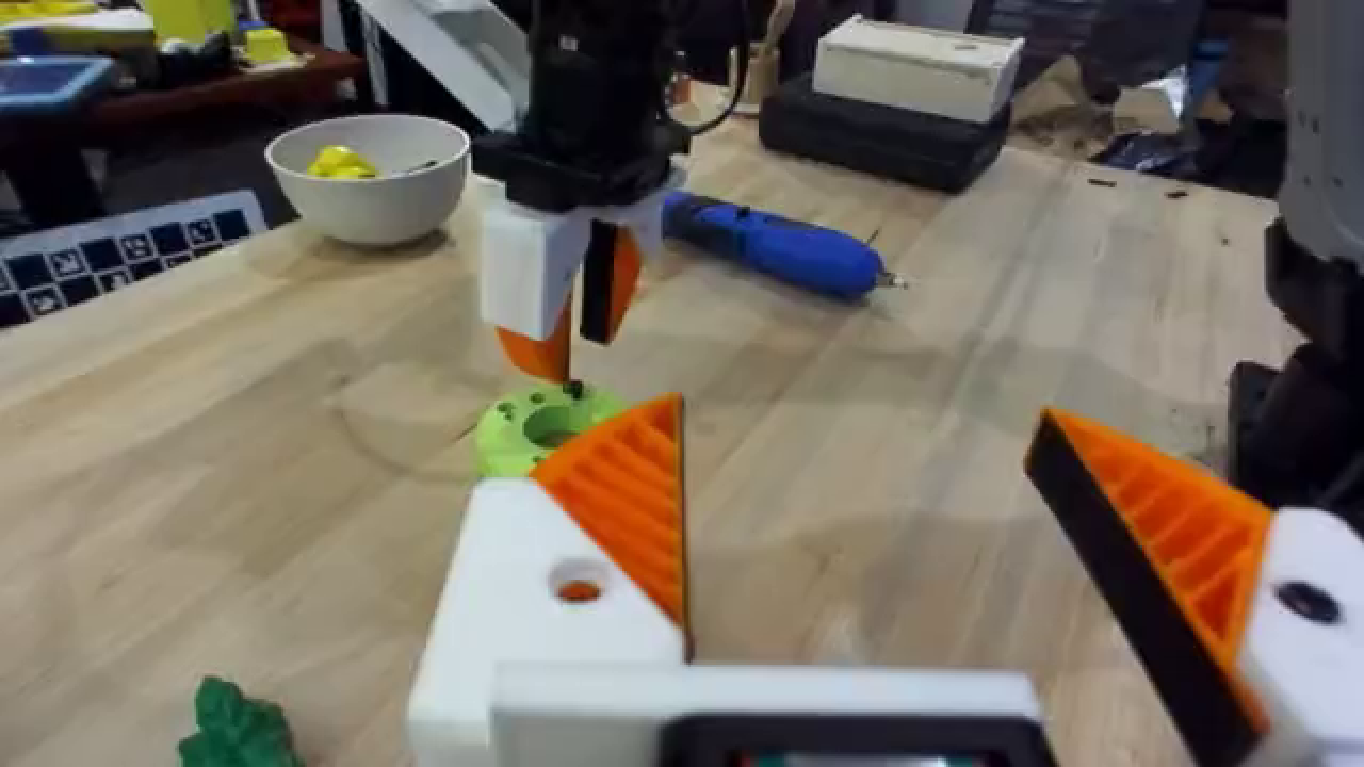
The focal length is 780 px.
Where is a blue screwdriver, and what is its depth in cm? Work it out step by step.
Position in the image: (798, 252)
Edge pixels: (775, 276), (792, 223)
Size in the image = sqrt((792 - 775)^2 + (276 - 223)^2) = 56 px
Physical size: about 4.1 cm
Distance from the camera = focal length * physical size / size in the image = 780 * 4.1 / 56 = 57.1 cm
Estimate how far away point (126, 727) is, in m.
0.30
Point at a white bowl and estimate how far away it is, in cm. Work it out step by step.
Position in the image: (371, 211)
Edge pixels: (278, 180), (465, 180)
Size in the image = 465 - 278 = 187 px
Physical size: about 13.2 cm
Distance from the camera = focal length * physical size / size in the image = 780 * 13.2 / 187 = 55.1 cm
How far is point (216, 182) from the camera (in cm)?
303.9
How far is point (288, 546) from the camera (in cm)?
37.1
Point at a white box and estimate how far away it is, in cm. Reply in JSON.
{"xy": [898, 64], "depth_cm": 78.0}
